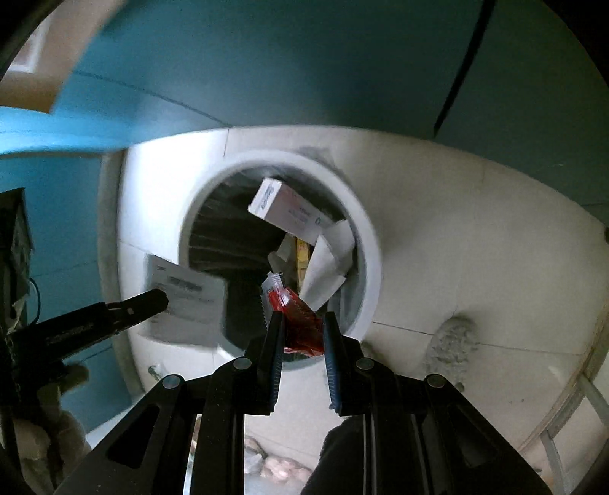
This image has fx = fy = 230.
From the viewpoint of this photo, the red sachet near column 301, row 324 is 5.0 inches away.
The depth at the point at column 258, row 147 is 17.2 inches.
The straight-line distance between the red sachet near column 301, row 324 and the point at column 481, row 292 is 15.1 inches.
The camera is separated from the point at column 481, row 292 by 13.0 inches.
